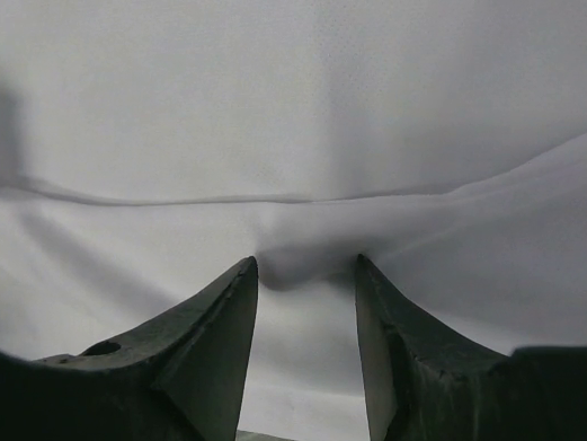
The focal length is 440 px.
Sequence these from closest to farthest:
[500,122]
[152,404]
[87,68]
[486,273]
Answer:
[152,404]
[500,122]
[486,273]
[87,68]

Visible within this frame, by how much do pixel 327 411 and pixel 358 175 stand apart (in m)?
0.103

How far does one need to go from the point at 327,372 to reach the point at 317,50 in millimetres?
117

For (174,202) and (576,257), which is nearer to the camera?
(576,257)

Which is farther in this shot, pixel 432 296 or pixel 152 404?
pixel 432 296

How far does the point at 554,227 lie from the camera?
0.119m

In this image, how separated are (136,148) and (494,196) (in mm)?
122

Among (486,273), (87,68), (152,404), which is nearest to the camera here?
(152,404)

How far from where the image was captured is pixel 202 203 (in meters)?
0.161

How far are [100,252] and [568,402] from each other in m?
0.189

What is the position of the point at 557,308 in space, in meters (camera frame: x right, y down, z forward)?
(0.080, 0.027, 0.129)

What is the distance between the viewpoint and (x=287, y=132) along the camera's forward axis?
138mm

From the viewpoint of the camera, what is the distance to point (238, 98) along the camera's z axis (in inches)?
5.50

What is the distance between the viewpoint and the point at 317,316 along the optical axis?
162mm

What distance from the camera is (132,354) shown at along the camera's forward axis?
72 millimetres

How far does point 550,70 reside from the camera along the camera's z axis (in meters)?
0.105

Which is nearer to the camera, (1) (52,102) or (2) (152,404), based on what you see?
(2) (152,404)

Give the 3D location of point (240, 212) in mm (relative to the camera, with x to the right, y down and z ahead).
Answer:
(-18, -3, 154)

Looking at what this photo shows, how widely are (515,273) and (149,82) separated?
0.434 feet

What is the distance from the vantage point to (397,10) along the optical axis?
0.113 m

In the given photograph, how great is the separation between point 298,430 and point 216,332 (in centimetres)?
12.0

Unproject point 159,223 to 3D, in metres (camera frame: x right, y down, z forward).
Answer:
(-0.051, 0.001, 0.172)

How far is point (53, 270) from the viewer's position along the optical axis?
8.03 inches
